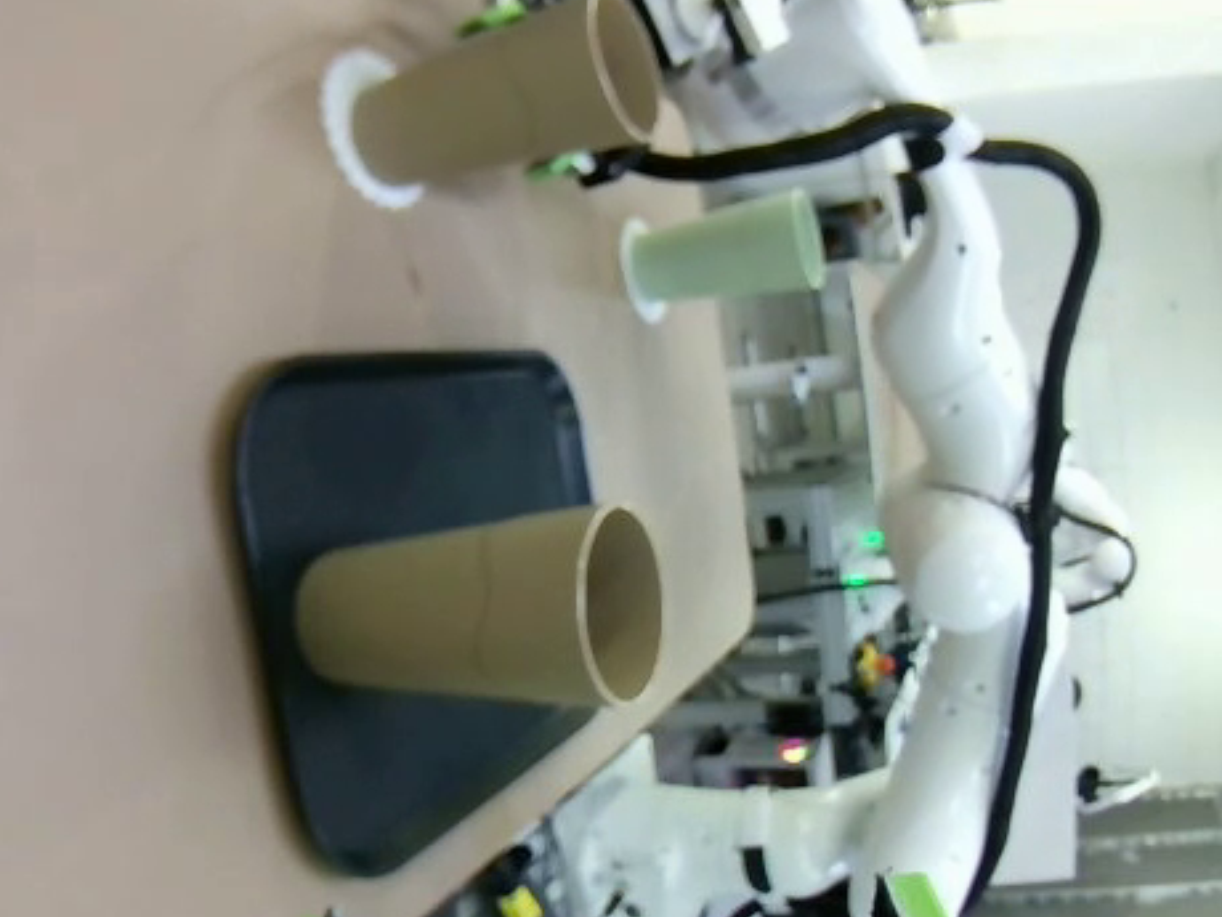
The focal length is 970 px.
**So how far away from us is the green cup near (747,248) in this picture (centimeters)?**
Looks like 77.1 centimeters.

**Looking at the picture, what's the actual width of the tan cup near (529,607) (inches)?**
It's about 2.8 inches across.

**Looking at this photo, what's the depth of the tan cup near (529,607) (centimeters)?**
The camera is 37.2 centimeters from the tan cup near (529,607).

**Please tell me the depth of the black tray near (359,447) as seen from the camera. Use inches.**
19.7 inches, roughly.

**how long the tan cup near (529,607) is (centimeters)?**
It's 16.9 centimeters long.

